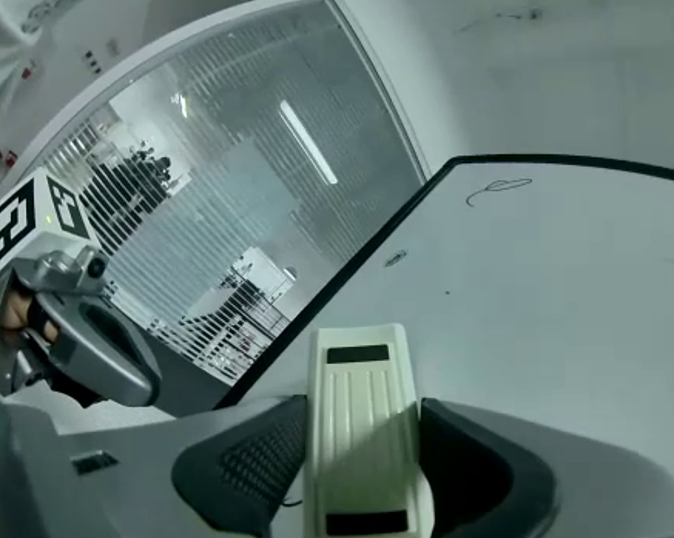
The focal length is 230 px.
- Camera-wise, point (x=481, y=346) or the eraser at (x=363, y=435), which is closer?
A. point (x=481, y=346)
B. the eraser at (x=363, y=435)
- B.
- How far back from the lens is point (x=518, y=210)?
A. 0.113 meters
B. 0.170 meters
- B.
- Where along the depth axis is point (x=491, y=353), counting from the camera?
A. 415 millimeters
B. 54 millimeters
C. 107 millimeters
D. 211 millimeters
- C.
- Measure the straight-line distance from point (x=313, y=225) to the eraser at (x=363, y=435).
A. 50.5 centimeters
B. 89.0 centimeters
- B.
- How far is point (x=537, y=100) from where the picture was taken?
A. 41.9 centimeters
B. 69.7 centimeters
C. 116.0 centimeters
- C.
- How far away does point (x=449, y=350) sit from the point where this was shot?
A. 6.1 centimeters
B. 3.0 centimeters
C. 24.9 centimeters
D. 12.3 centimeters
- D.
